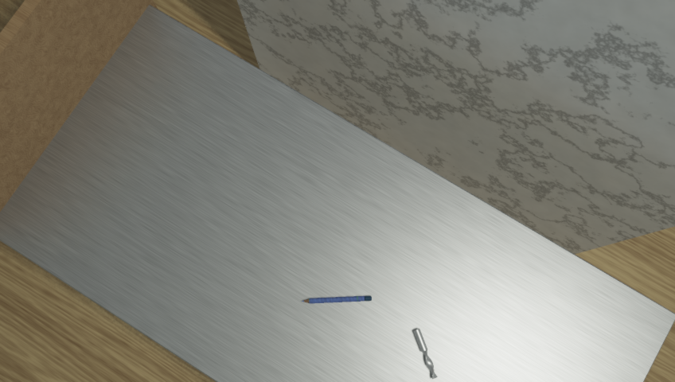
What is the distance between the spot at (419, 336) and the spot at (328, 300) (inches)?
6.6 in

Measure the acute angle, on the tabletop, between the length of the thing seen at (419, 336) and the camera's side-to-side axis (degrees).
70 degrees

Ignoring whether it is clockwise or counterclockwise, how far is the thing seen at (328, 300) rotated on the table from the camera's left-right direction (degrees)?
2 degrees

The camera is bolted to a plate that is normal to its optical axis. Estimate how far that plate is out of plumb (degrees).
79 degrees

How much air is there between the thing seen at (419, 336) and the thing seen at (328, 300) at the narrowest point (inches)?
3.4 in

